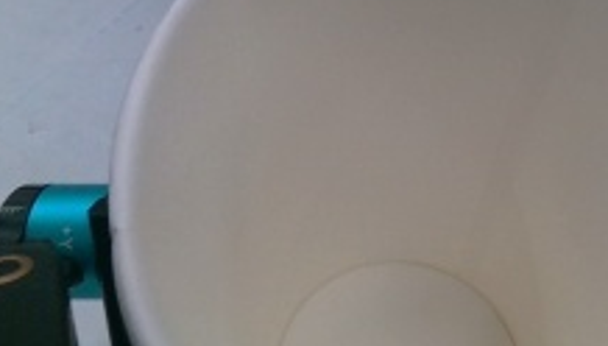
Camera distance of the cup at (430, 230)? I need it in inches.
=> 4.5
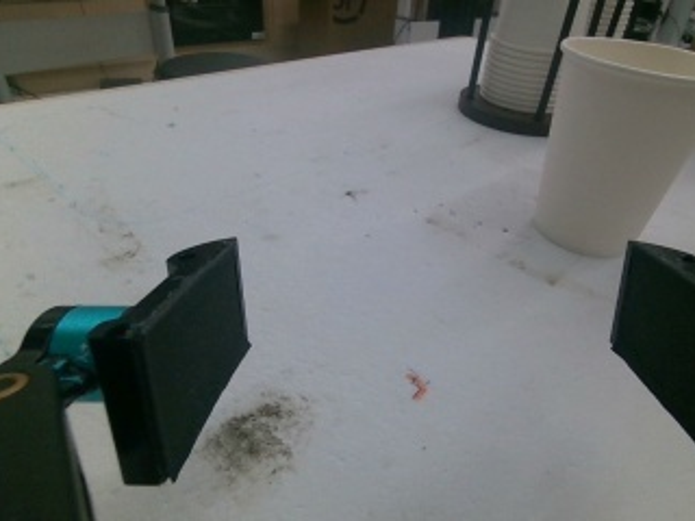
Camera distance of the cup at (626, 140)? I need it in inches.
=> 7.6
